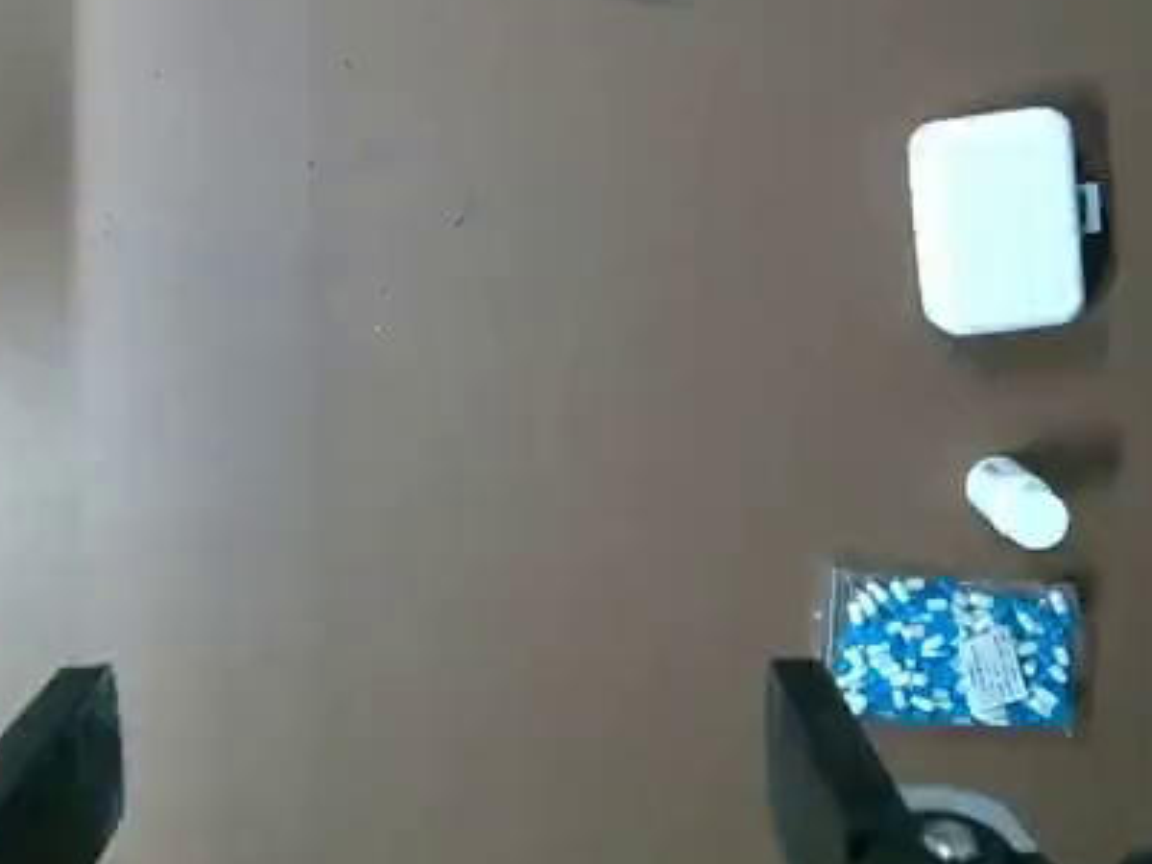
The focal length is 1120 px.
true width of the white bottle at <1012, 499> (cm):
3.4
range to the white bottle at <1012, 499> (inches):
21.8
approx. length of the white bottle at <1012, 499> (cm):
5.7
